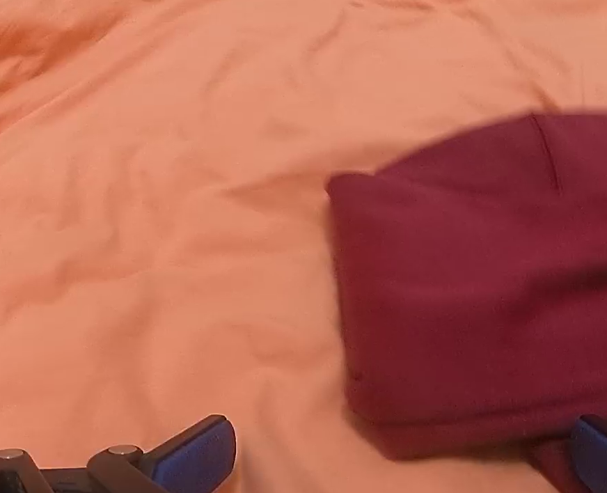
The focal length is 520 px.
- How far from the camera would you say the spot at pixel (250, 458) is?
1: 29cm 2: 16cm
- 2: 16cm
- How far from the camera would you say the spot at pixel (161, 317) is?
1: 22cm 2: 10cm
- 1: 22cm
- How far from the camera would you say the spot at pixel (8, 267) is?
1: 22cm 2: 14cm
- 1: 22cm
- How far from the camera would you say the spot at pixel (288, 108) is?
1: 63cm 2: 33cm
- 2: 33cm
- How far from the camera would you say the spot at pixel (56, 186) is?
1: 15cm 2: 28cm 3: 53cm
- 2: 28cm
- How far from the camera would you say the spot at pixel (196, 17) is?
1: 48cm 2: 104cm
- 1: 48cm
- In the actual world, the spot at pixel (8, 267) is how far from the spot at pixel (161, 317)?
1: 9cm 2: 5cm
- 1: 9cm
